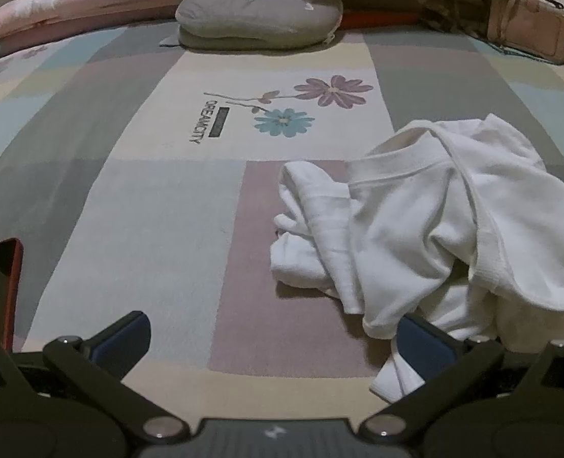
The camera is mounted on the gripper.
Q1. Could you figure out which of the spot at pixel column 167, row 27 and the spot at pixel column 168, row 301 is farther away?
A1. the spot at pixel column 167, row 27

Q2. Guess how far the spot at pixel column 538, row 133 is from the lens.
A2. about 43.3 centimetres

Q3. From where the camera stands, is the spot at pixel column 396, row 251 or the spot at pixel column 255, row 330 closer?
A3. the spot at pixel column 396, row 251

Q4. If I'm looking through this camera, how far away is the spot at pixel column 116, row 163?
A4. about 41.8 centimetres

